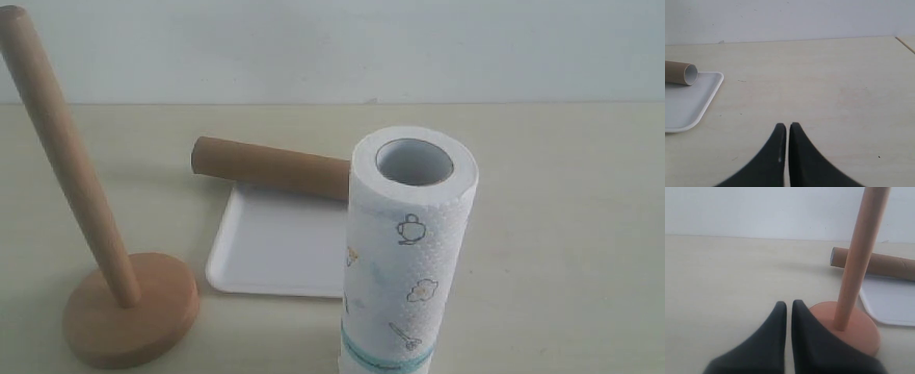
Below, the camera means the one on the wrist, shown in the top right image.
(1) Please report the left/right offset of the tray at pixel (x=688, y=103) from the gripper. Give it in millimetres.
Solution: Best guess: 211 mm left.
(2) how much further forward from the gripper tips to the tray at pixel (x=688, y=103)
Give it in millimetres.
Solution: It's 276 mm.
